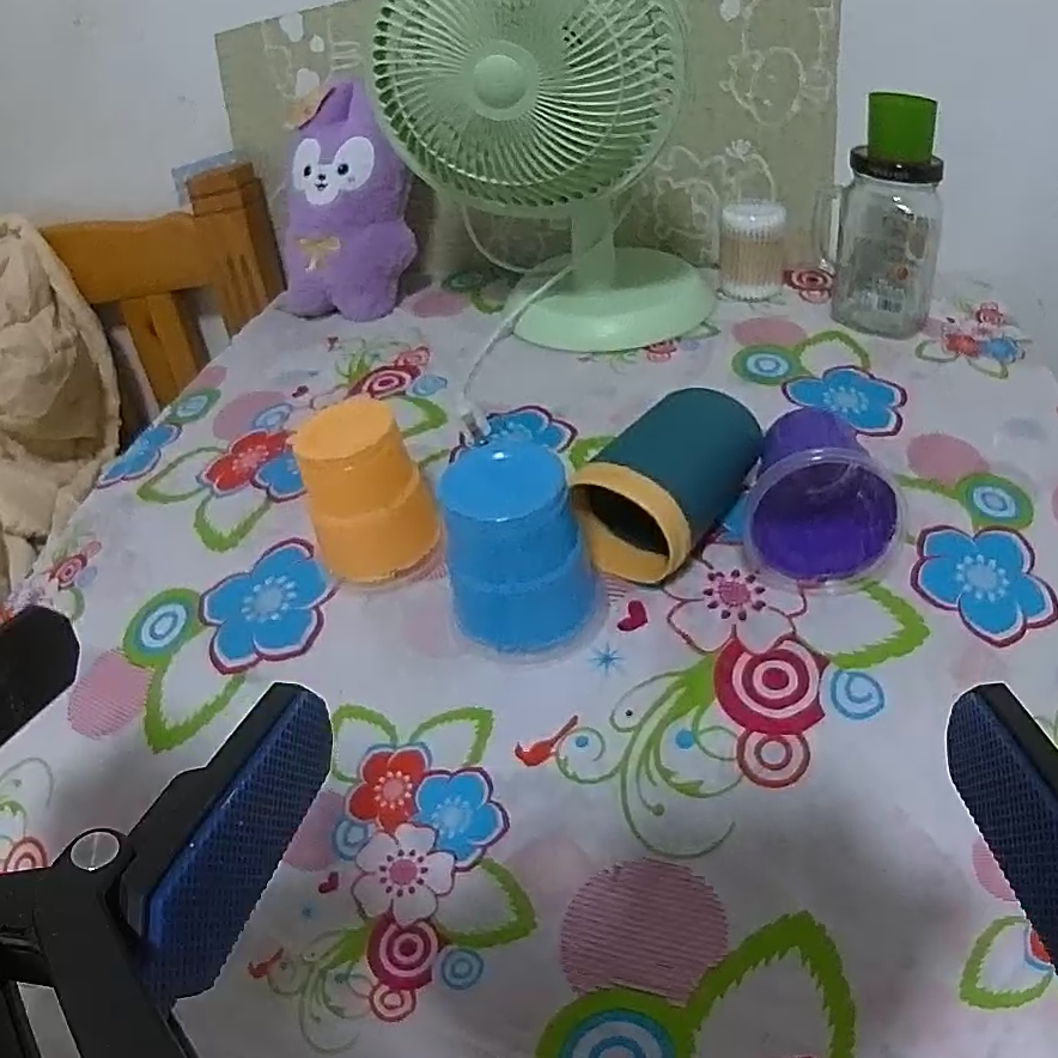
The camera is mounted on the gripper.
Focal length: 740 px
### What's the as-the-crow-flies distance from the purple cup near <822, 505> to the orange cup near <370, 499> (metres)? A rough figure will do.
0.22 metres

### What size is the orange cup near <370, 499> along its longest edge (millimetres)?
90 millimetres

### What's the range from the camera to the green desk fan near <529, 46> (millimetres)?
377 millimetres

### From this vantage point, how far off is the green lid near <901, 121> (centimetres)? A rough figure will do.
46 centimetres

